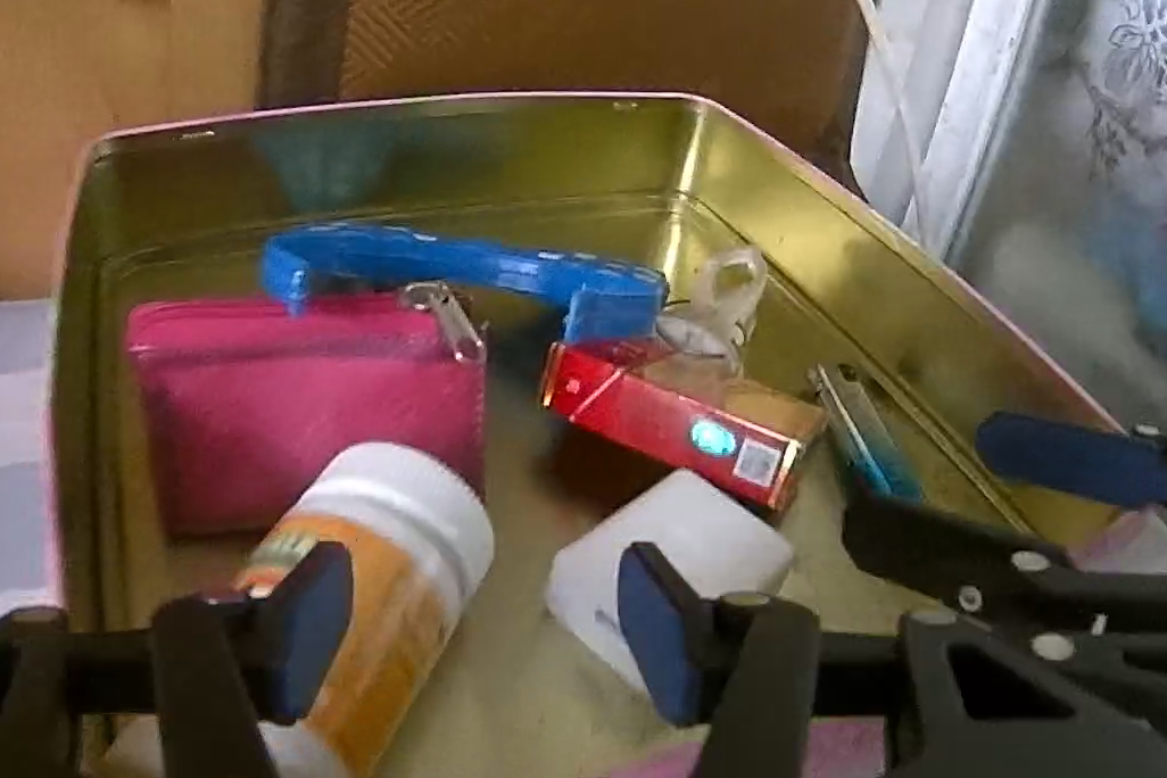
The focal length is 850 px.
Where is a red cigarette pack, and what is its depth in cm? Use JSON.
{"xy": [661, 415], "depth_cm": 25.3}
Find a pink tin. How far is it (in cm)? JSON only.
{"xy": [387, 110], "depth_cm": 35.9}
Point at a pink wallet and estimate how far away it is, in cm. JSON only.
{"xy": [298, 415], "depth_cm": 22.2}
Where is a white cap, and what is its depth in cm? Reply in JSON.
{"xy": [422, 501], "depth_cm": 19.4}
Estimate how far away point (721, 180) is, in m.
0.411
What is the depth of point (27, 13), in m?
0.282
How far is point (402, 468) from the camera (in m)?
0.199
